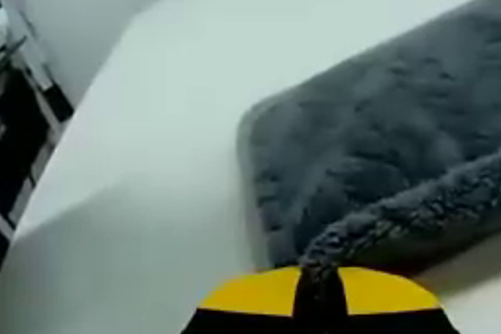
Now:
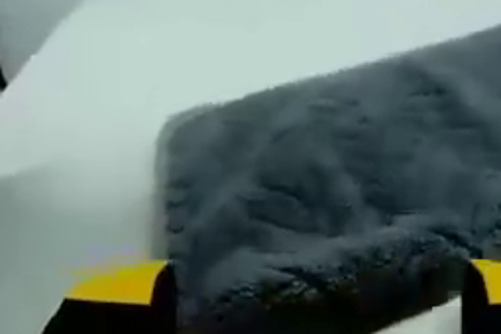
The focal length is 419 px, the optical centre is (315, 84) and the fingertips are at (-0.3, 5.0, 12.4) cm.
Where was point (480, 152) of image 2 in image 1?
out of view
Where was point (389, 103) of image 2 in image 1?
[465, 55]
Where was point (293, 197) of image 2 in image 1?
[391, 165]
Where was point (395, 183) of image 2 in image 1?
[497, 134]
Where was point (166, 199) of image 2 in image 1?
[256, 195]
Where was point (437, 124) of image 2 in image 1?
out of view
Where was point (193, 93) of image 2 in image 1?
[260, 86]
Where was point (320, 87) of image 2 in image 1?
[391, 51]
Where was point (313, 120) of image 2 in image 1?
[394, 84]
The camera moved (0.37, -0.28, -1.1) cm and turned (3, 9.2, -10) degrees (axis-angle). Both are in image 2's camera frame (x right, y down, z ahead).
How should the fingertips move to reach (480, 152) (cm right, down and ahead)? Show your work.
In image 1: out of view, so can't triangulate
Depth ~ 17.2 cm
Right of the camera ~ 7.2 cm
Down from the camera ~ 3.0 cm
Offset = (right, down, depth) - fingertips = (7.2, 3.0, 17.2) - (-0.3, 5.0, 12.4) = (7.5, -2.0, 4.8) cm
Between the fingers? no
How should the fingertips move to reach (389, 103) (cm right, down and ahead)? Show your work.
In image 1: (465, 55)
Lens distortion: small
With the camera's turn undone = (465, 55) rotated by (-3, -9.2, 10) degrees = (394, 97)
Parallax in y = 97 - 103 = -6 px, too small to triangulate
Depth ~ 22.2 cm
Right of the camera = (x - centre x) * depth / focal length = (389 - 315) * 22.2 / 419 = 3.9 cm
Down from the camera = (y - centre y) * depth / focal length = (103 - 84) * 22.2 / 419 = 1.0 cm
Offset = (right, down, depth) - fingertips = (3.9, 1.0, 22.2) - (-0.3, 5.0, 12.4) = (4.2, -4.0, 9.8) cm
Between the fingers? no
